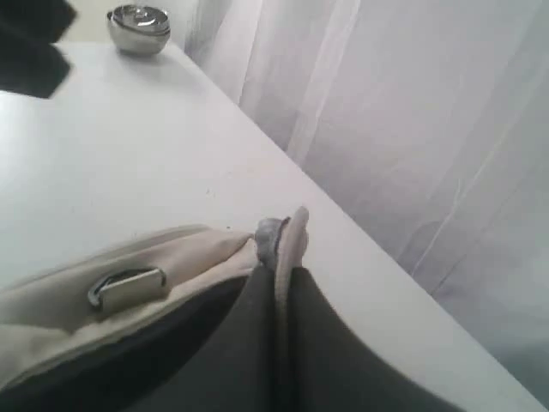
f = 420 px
Compute the norm of the vector from point 221,123 to point 532,266.
A. 16.8 inches
B. 11.7 inches
C. 24.0 inches
D. 34.2 inches
C. 24.0 inches
Depth-wise, point 308,342 or point 221,123: which comes first?
A. point 221,123
B. point 308,342
B. point 308,342
Find the depth of point 317,361.
A. 7.3 inches
B. 4.6 inches
C. 2.9 inches
C. 2.9 inches
Estimate, in the real 3D scene, the distance from point 77,251 to point 341,162.
A. 35.6 inches
B. 20.2 inches
B. 20.2 inches
Looking at this photo, what's the depth of point 532,266?
A. 23.8 inches
B. 12.0 inches
A. 23.8 inches
Could you check which is nearer to the camera, point 77,251 or point 92,106?
A. point 77,251
B. point 92,106
A. point 77,251
